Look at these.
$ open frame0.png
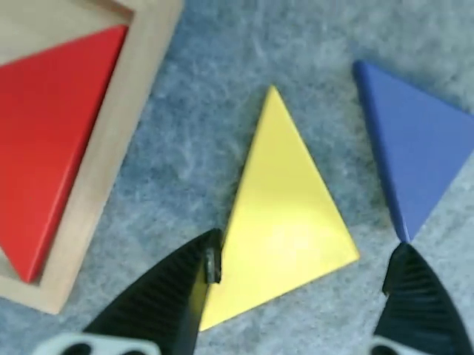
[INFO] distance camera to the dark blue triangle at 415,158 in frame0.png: 4.3 inches
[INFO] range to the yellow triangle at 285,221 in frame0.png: 4.6 inches
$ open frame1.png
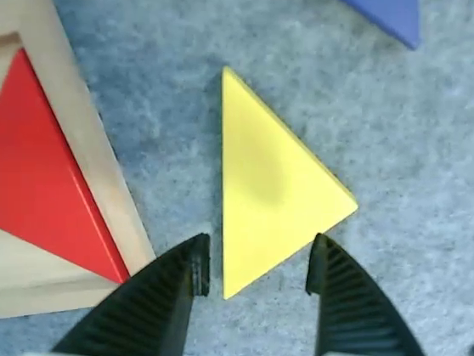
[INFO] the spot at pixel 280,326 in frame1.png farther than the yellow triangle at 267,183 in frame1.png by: 1.7 inches
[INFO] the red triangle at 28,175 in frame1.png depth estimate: 5.3 inches
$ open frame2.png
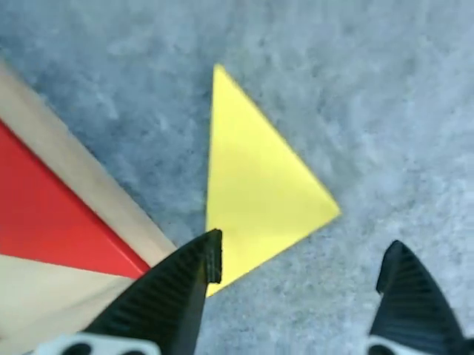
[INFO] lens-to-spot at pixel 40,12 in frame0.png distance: 3.8 inches
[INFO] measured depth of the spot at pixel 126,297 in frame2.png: 3.4 inches
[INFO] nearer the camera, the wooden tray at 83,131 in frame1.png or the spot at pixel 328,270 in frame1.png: the spot at pixel 328,270 in frame1.png
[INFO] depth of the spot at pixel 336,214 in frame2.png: 5.1 inches
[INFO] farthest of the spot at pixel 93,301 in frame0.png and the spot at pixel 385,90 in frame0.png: the spot at pixel 93,301 in frame0.png
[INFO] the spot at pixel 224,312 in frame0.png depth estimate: 4.9 inches
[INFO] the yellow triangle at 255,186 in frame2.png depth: 4.9 inches
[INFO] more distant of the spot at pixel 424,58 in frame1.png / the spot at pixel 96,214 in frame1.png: the spot at pixel 96,214 in frame1.png
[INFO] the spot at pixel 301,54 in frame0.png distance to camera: 4.2 inches
